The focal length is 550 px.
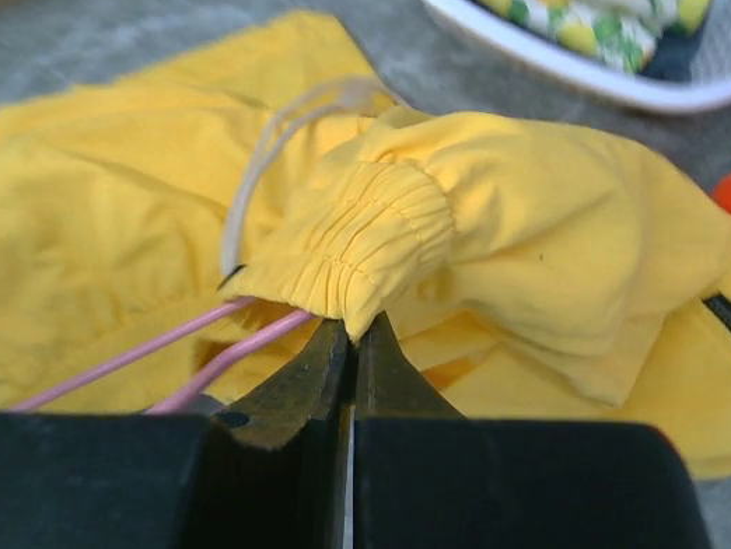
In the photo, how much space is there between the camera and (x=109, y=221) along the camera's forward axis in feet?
0.914

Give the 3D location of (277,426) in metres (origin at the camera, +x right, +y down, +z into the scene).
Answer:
(-0.011, 0.019, 0.071)

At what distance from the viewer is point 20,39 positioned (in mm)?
389

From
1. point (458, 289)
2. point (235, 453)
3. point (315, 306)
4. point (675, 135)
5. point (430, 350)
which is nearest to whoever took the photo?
point (235, 453)

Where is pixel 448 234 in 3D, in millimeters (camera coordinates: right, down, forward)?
(22, -11, 143)

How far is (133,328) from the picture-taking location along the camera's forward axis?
285mm

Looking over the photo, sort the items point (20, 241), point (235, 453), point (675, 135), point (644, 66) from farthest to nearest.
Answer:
point (675, 135)
point (644, 66)
point (20, 241)
point (235, 453)

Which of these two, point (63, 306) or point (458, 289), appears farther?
point (63, 306)

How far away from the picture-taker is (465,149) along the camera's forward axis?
151 millimetres

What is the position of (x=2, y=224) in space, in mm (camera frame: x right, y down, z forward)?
(-181, -25, 274)

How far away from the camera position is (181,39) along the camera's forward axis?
1.255 feet

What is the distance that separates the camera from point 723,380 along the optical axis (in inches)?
8.88

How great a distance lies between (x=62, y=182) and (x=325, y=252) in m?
0.209

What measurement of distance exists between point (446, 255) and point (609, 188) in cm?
5.9

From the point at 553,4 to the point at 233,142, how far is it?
216 mm

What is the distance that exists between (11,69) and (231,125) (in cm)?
20.5

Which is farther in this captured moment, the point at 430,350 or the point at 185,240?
the point at 185,240

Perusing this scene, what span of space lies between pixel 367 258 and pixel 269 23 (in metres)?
0.307

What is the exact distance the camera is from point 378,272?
12.7 cm

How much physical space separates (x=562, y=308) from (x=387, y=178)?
0.074 meters

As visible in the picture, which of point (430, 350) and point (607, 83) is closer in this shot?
point (430, 350)

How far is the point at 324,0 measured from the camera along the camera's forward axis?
37.7 cm

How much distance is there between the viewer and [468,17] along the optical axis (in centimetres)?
28.4
